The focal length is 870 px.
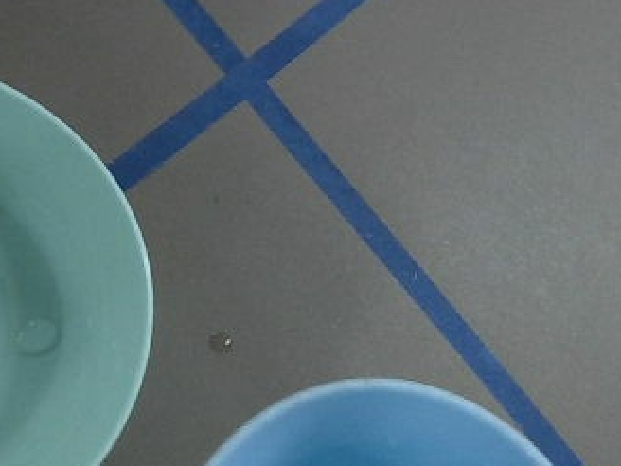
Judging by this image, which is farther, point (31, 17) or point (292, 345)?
point (292, 345)

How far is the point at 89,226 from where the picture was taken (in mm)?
229

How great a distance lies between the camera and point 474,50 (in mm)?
307

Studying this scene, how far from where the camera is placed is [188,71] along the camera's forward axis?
264 millimetres

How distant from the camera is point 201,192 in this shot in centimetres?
26.3

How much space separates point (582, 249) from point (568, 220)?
1.2cm

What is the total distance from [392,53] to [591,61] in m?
0.085

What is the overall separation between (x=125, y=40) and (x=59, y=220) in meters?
0.060

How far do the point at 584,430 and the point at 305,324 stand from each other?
0.117 metres

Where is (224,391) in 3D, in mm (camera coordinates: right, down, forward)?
(-26, 48, 263)

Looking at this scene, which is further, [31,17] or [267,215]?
[267,215]

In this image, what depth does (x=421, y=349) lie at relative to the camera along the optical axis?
0.291 m

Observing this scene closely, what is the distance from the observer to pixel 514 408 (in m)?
0.305

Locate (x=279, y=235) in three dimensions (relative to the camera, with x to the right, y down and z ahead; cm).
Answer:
(-1.0, 0.1, 27.3)

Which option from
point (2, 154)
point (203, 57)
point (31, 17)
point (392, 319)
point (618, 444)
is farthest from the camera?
point (618, 444)

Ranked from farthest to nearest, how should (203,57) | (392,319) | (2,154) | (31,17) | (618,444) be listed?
1. (618,444)
2. (392,319)
3. (203,57)
4. (31,17)
5. (2,154)

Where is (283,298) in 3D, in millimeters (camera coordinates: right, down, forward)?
(-9, 20, 272)

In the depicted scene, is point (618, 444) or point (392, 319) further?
point (618, 444)

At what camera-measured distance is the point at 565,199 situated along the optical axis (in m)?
0.320

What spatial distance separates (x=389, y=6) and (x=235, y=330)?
0.394ft

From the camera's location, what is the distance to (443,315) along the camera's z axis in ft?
0.970

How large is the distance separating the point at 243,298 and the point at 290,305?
0.052ft

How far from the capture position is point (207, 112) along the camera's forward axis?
0.266 m
